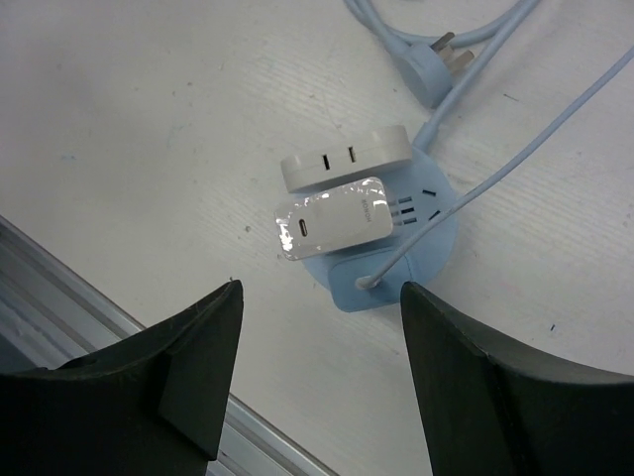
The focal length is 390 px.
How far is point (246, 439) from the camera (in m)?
0.285
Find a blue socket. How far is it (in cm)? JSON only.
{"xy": [442, 234], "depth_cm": 22.7}
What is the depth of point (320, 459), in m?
0.272
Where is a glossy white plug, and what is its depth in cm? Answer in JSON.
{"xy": [333, 219], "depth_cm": 18.1}
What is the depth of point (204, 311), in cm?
10.9
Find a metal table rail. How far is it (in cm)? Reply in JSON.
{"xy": [60, 288], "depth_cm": 33.3}
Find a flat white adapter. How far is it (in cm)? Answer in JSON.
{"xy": [343, 159], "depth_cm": 17.9}
